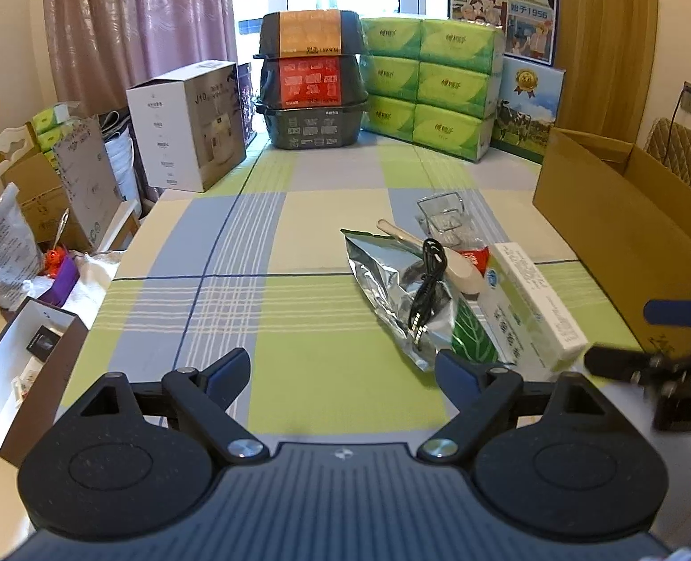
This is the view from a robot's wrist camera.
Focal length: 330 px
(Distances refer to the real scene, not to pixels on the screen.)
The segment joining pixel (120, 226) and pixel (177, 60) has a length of 0.778 m.
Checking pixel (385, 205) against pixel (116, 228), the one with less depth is pixel (385, 205).
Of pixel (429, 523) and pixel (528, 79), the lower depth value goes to pixel (429, 523).
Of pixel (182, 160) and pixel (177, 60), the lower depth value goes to pixel (182, 160).
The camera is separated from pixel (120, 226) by 1.013 m.
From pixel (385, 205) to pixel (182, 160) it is 0.308 m.
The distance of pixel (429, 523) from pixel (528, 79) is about 0.687 m.
